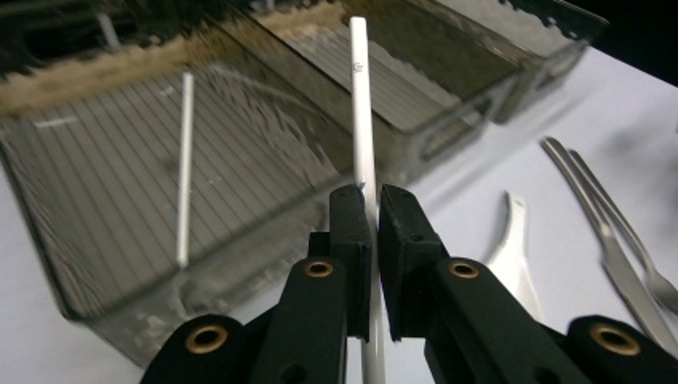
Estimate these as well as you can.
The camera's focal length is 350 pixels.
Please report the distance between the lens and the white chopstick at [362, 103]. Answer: I'd estimate 127 mm.
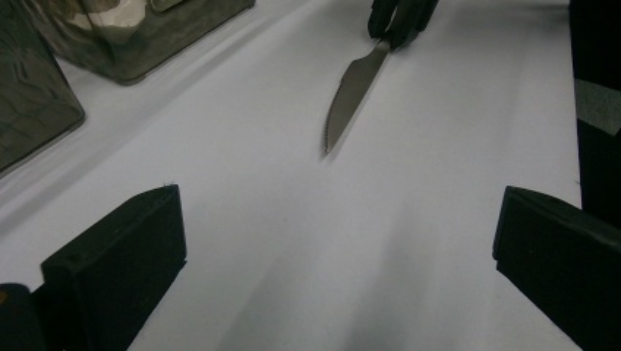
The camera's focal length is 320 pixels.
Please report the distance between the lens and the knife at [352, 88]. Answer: I'd estimate 219 mm.
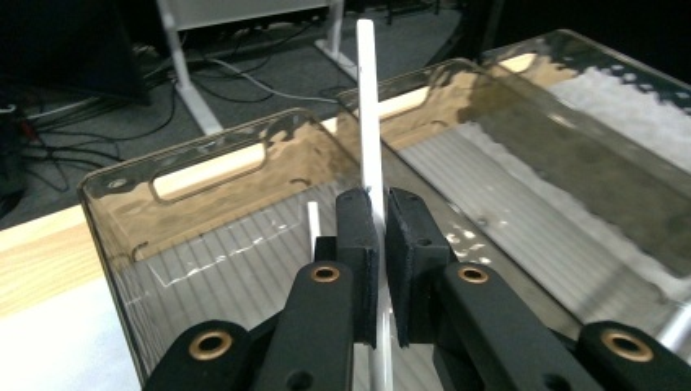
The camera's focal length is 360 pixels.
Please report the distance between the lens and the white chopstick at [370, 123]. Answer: I'd estimate 122 mm.
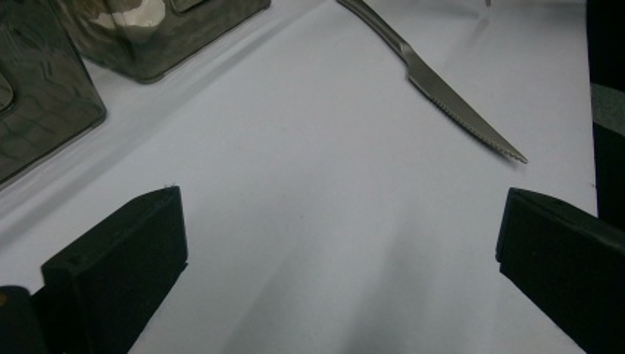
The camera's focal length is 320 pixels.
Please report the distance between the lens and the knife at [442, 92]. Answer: I'd estimate 221 mm.
